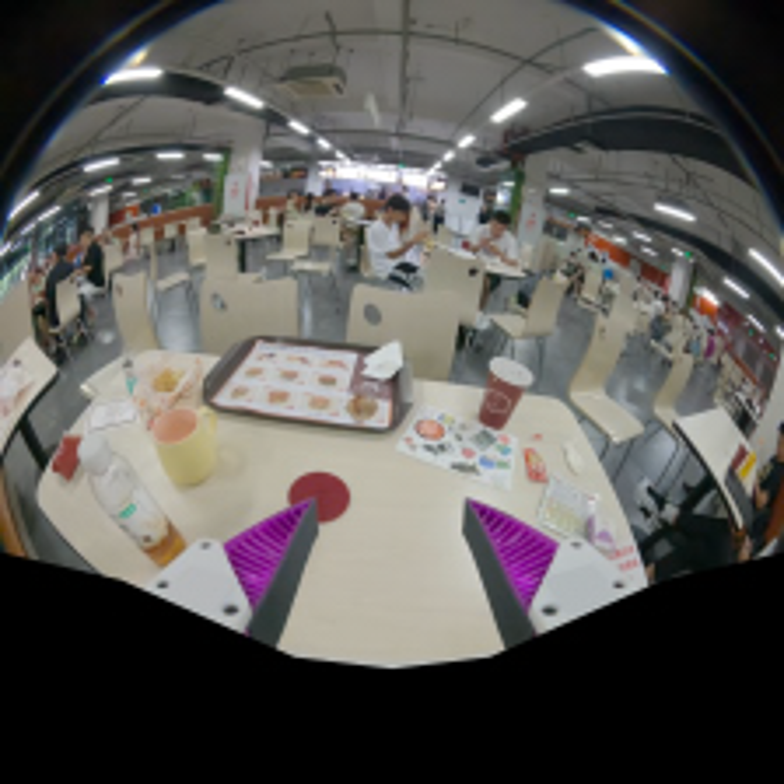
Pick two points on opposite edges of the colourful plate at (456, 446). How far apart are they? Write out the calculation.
Real size ≈ 21.0 cm
Edges: (406, 426), (512, 463)
Size in the image = √((512 - 406)² + (463 - 426)²) = 112 px
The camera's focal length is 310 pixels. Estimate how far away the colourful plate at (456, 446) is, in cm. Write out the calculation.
Distance = focal length × real size / size in the image = 310 × 21.0 / 112 = 58.1 cm
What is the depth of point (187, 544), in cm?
30.1
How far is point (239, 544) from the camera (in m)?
0.096
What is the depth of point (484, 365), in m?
2.563
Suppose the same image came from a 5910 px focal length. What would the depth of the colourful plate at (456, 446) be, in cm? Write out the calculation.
Distance = focal length × real size / size in the image = 5910 × 21.0 / 112 = 1108.1 cm
